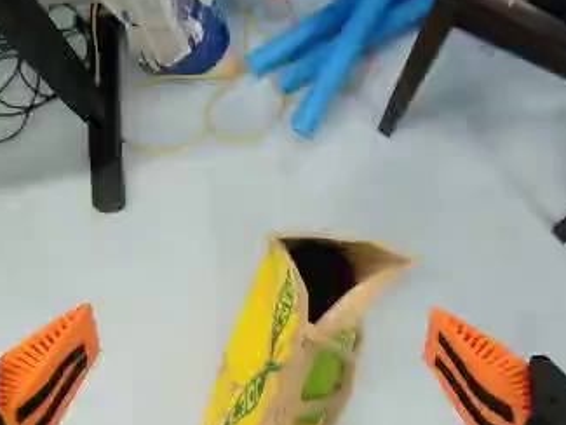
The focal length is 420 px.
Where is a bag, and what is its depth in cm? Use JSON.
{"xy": [288, 368], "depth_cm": 57.7}
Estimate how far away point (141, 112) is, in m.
1.018
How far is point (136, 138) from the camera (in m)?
0.999
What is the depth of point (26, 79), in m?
1.066
